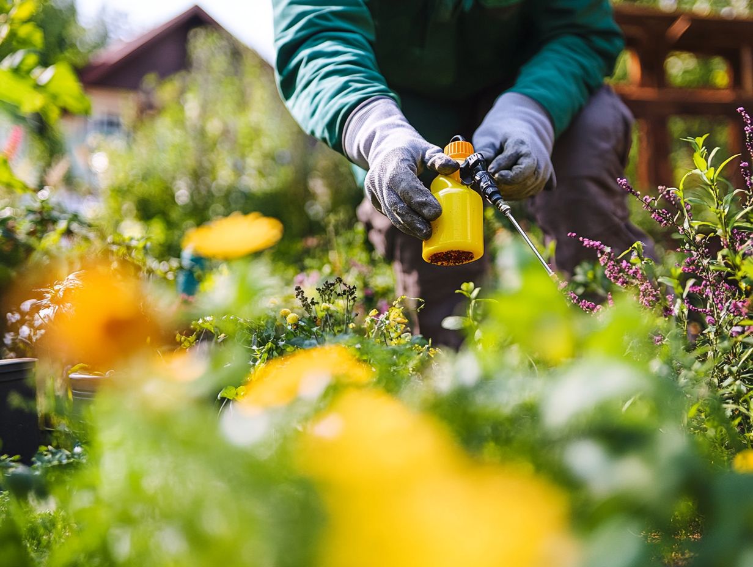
**Question:** hmm, the gray work glove at 395,164 or the yellow spray bottle at 455,216, which one is actually larger
**Answer:** the gray work glove

**Question:** Do you know how wide the gray work glove at 395,164 is?
**Answer:** roughly 0.13 m

**Question:** I need the length of the spray nozzle at 491,193.
**Answer:** roughly 0.26 m

**Question:** Can you estimate how far the spray nozzle at 491,193 is from the yellow spray bottle at 455,216?
**Answer:** roughly 0.06 m

**Question:** How far from the camera would you say the spray nozzle at 491,193 is?
**Answer:** roughly 1.49 m

**Question:** What's the z-distance of the yellow spray bottle at 455,216 from the camera?
**Answer:** roughly 1.49 m

